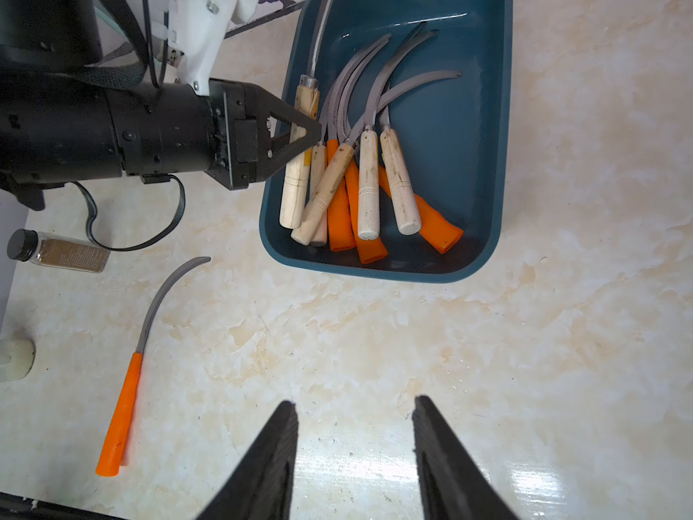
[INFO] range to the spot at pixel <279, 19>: 0.506 m
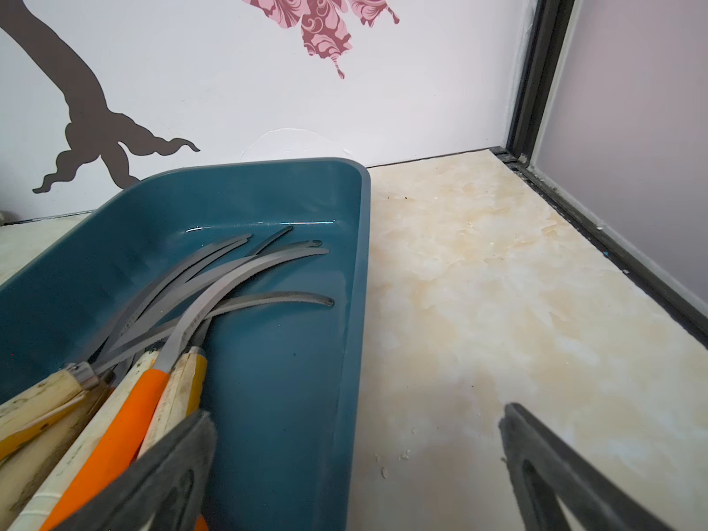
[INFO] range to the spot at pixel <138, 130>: 0.410 m
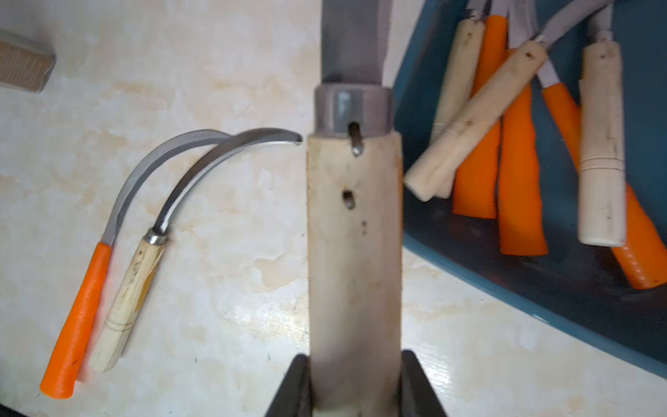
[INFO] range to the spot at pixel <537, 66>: 0.215 m
